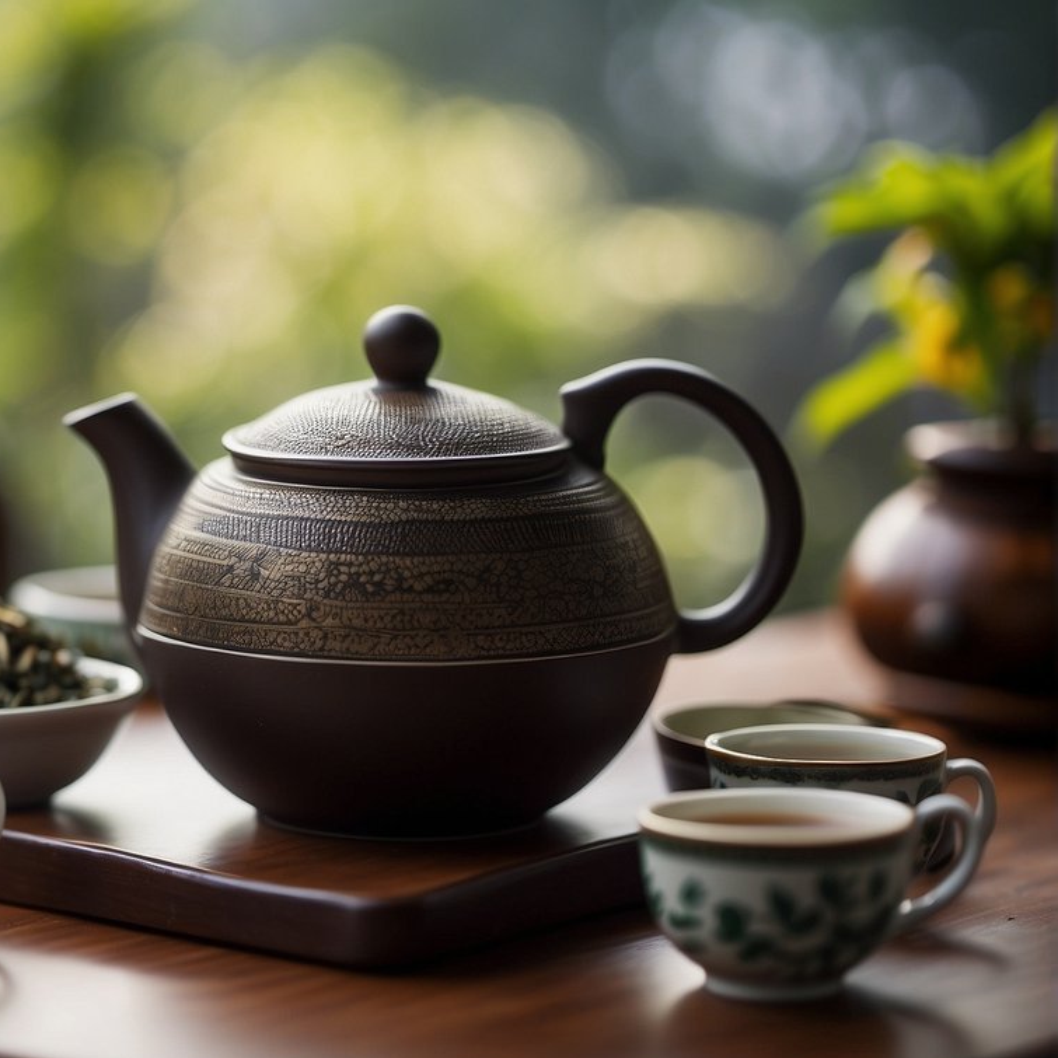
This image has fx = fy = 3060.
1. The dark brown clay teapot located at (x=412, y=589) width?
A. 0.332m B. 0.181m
B
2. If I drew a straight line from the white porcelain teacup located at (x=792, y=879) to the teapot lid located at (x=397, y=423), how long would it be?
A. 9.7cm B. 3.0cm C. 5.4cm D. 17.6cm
D
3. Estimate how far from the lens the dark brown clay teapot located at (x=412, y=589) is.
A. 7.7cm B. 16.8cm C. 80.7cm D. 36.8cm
C
